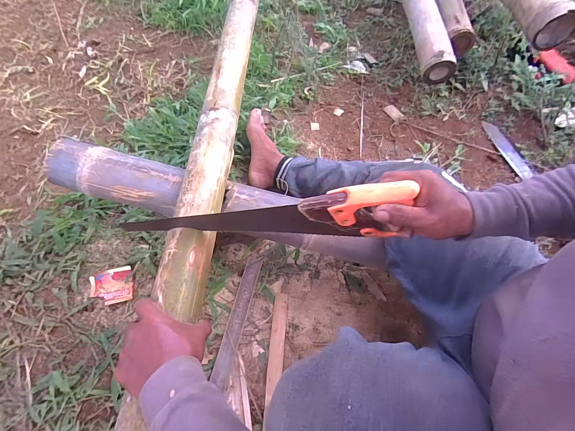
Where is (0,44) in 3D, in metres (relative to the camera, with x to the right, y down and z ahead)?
(-1.102, -0.656, 1.144)

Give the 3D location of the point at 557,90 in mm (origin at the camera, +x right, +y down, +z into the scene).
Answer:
(833, -385, 920)

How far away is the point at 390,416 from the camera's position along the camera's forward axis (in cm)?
19.4

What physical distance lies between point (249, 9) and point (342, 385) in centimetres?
86.5

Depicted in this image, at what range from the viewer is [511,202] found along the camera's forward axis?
0.340m

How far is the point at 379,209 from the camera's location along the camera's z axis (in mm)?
344

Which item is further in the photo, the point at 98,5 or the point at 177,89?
the point at 98,5

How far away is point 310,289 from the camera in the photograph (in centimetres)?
67.4

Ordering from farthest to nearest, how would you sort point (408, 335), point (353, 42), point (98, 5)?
point (98, 5) > point (353, 42) > point (408, 335)

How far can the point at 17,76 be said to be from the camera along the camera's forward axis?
3.476 feet

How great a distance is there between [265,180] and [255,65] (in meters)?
0.482

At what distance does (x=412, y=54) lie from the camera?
3.519 ft

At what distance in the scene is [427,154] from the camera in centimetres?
86.6

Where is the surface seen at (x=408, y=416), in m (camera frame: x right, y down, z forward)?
(0.081, 0.134, 0.199)

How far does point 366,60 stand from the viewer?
3.545 feet

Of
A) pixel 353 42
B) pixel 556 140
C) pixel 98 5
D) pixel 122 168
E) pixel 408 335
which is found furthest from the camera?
pixel 98 5

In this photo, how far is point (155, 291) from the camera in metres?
0.433

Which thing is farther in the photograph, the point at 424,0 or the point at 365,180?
the point at 424,0

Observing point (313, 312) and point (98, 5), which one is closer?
point (313, 312)

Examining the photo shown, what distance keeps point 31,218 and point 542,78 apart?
153.6 cm

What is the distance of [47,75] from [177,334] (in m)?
1.180

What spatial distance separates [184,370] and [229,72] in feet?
1.897

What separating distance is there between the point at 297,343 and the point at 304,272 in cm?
15.6
